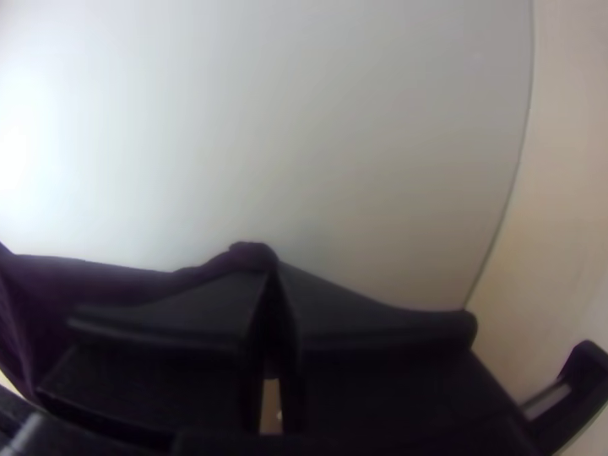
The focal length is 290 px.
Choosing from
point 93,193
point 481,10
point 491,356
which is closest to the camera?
point 481,10

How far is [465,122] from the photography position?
566mm

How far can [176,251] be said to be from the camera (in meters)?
0.663

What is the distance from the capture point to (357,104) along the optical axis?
21.54 inches

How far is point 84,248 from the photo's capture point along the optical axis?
666 millimetres

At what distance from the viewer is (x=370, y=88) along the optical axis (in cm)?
53.4

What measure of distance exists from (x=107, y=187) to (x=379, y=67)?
0.693 m

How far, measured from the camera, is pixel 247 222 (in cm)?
63.7

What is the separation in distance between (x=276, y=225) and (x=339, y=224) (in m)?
0.141

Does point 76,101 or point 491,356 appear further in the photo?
point 491,356

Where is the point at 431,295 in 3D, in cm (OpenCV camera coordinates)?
(35.7, 19.5, 74.7)

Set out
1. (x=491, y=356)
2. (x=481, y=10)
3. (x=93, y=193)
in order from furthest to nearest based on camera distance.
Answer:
(x=491, y=356) → (x=93, y=193) → (x=481, y=10)

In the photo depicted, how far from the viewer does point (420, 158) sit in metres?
0.596

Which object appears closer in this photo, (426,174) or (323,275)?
(426,174)

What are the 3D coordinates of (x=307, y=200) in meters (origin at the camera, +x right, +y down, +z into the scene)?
(0.008, -0.059, 0.623)

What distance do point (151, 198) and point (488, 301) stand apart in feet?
3.259

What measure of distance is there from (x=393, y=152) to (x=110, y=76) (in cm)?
67.3

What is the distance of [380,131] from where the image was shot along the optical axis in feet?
1.872

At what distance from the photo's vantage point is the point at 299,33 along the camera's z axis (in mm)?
484

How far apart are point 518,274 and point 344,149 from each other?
0.673m

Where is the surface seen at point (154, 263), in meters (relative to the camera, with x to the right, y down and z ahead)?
(-0.381, 0.102, 0.677)

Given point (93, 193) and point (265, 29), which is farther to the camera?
point (93, 193)

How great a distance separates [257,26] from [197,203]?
0.408 m
